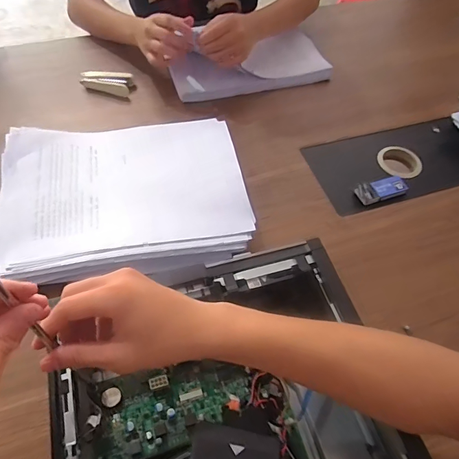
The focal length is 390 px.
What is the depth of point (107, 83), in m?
0.686
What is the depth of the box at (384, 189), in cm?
58.9
